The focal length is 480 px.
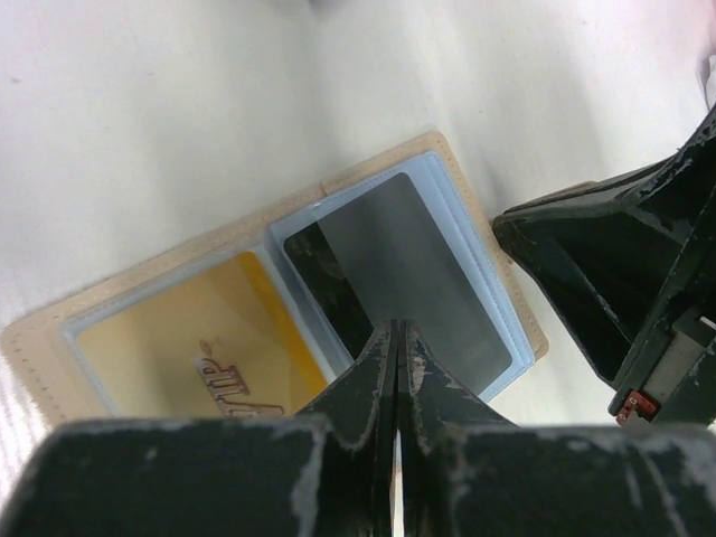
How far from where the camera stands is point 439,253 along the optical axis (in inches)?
7.03

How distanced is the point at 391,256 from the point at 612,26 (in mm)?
191

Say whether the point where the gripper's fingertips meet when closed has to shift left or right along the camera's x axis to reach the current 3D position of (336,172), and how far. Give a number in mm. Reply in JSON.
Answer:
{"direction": "left", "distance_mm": 21}

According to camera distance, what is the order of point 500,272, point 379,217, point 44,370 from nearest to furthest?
point 44,370, point 379,217, point 500,272

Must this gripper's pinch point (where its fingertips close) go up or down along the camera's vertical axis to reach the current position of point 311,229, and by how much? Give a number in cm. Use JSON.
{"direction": "up", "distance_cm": 3.2}

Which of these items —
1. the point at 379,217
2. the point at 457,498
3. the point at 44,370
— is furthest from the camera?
the point at 379,217

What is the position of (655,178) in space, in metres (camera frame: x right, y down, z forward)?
(0.068, -0.021, 0.104)

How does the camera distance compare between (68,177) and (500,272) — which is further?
(500,272)

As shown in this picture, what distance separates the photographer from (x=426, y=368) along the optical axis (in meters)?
0.101

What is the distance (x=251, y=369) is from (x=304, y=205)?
57 millimetres

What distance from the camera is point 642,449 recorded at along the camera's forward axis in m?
0.030

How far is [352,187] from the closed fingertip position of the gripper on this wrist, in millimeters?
54

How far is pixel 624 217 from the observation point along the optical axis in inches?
5.15

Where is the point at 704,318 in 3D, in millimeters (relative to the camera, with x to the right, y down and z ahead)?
(81, 12, 105)

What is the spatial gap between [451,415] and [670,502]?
0.164ft

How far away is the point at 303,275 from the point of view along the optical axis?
159mm

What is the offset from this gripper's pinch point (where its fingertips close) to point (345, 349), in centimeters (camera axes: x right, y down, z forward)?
(-1.7, 0.8, 1.4)

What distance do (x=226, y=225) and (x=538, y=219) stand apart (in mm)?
106

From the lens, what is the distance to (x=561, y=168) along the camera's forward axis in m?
0.219

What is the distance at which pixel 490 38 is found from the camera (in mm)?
211

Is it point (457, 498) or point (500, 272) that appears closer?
point (457, 498)

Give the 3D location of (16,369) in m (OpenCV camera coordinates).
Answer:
(-0.090, 0.027, 0.136)

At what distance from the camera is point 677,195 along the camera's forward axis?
10.4 centimetres

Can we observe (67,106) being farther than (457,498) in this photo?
Yes

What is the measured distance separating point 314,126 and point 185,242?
6.0 cm

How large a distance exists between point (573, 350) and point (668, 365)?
10.1 centimetres

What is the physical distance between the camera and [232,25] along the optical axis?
168 millimetres
